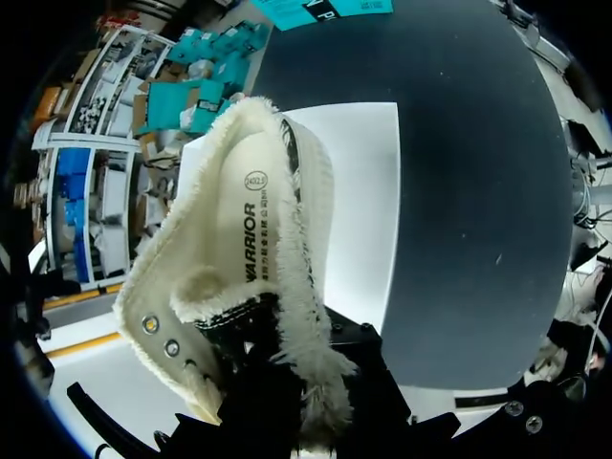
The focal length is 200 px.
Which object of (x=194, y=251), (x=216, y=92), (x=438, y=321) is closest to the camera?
(x=194, y=251)

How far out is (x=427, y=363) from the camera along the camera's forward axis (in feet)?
0.815

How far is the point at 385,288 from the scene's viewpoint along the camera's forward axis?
0.276 meters

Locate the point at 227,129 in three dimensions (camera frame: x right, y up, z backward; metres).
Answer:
(-0.045, 0.056, -0.091)

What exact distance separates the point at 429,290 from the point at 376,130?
0.760ft

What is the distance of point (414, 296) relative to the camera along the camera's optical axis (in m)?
0.259

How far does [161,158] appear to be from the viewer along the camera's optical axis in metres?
1.121

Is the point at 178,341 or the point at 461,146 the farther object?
the point at 461,146

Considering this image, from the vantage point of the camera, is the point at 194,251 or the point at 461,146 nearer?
the point at 194,251

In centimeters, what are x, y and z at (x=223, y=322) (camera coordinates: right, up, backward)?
(-3.7, -3.7, -7.4)

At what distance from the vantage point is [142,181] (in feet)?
4.695

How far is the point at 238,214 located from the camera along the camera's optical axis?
97mm

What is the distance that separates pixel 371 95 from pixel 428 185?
0.565 ft

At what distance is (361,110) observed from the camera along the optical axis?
0.140m

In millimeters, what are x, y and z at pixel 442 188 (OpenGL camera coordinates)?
(183, 64, -235)

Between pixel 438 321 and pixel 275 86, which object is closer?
pixel 438 321

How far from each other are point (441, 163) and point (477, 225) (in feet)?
0.335

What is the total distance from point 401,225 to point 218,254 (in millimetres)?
243

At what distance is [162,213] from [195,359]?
6.741 feet

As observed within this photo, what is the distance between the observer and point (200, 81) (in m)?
0.853

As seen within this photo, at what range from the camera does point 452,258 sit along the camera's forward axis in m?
0.234

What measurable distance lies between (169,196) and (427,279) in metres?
1.663

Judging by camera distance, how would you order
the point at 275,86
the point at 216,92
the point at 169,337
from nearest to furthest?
the point at 169,337, the point at 275,86, the point at 216,92
